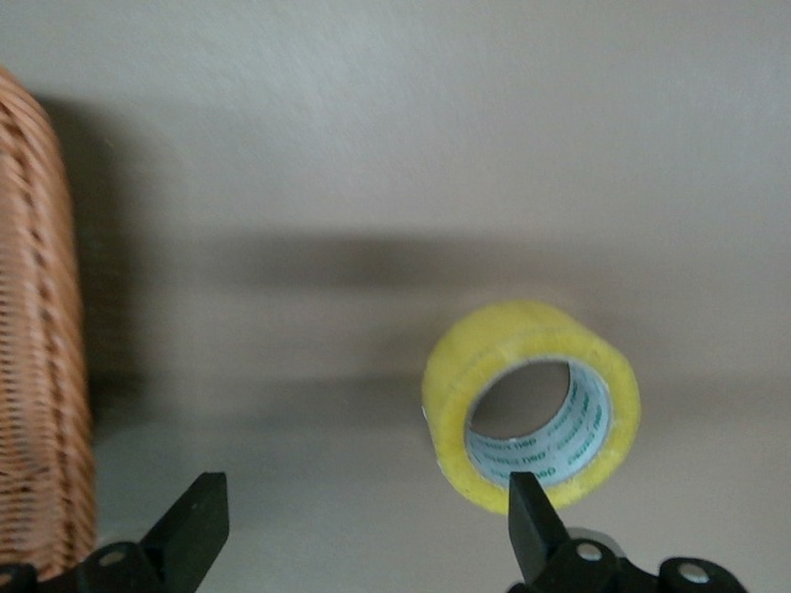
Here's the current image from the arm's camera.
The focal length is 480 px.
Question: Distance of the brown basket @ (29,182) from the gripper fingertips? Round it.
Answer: 16 cm

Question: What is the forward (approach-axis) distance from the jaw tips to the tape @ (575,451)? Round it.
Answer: 10 cm

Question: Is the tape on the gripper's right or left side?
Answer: right

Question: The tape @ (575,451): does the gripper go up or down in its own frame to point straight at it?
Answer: down

